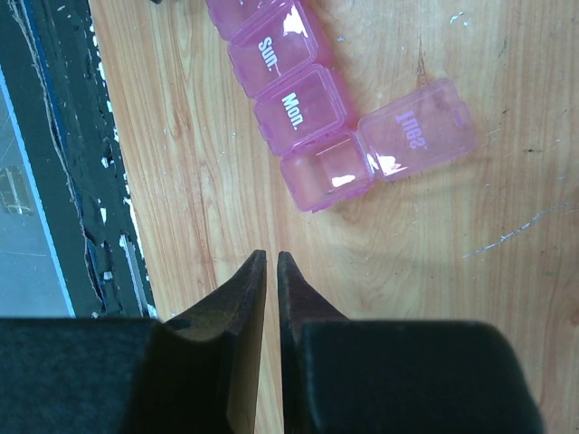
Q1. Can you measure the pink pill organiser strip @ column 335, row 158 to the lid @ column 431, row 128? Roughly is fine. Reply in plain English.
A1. As the crow flies, the pink pill organiser strip @ column 335, row 158 to the lid @ column 431, row 128 is 4 cm.

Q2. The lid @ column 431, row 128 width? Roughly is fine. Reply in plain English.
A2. Side to side, the width of the lid @ column 431, row 128 is about 4 cm.

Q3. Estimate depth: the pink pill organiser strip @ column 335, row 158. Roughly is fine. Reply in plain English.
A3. The distance from the camera to the pink pill organiser strip @ column 335, row 158 is 15 cm.

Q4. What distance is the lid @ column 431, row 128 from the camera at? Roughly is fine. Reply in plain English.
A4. The lid @ column 431, row 128 sits 15 cm from the camera.

